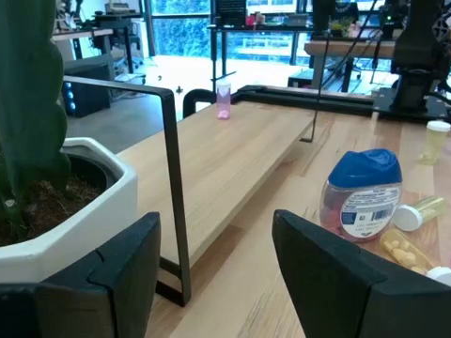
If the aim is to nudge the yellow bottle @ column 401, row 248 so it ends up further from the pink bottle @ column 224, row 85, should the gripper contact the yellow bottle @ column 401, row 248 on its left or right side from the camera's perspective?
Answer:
left
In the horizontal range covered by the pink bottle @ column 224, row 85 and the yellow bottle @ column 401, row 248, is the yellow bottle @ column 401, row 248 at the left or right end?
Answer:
right
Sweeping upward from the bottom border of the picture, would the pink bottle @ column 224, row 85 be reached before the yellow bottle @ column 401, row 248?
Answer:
no
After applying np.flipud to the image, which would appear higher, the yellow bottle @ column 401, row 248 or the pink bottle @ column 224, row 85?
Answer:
the yellow bottle
